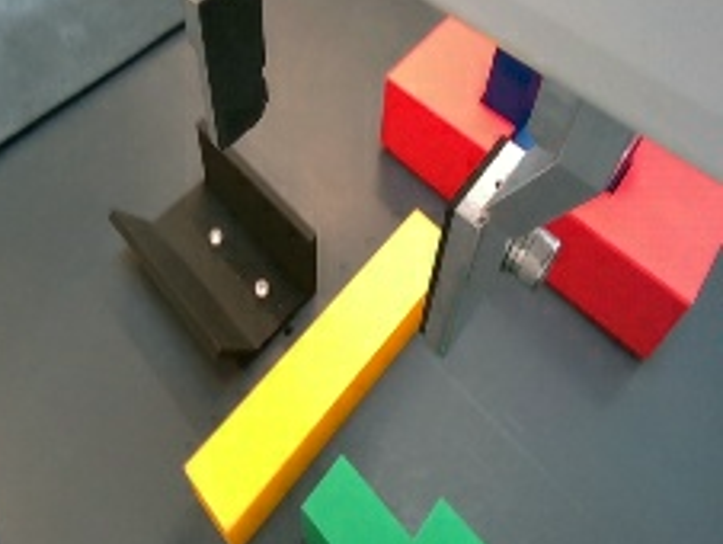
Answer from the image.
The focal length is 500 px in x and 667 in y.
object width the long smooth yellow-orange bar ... 5.0cm
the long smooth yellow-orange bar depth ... 27.3cm
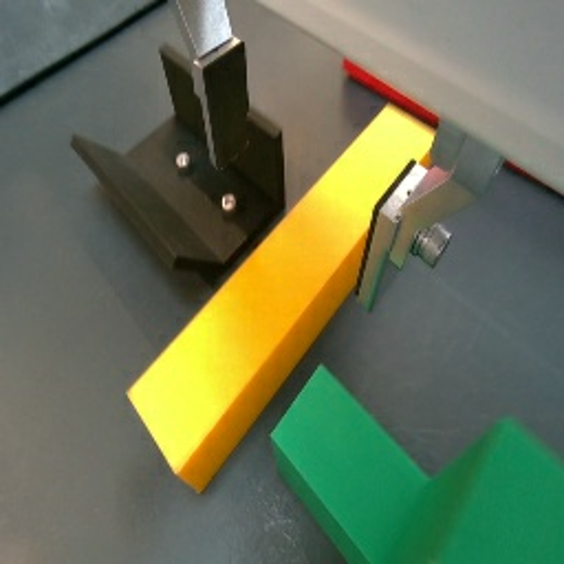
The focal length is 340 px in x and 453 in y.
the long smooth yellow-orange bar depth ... 14.9cm
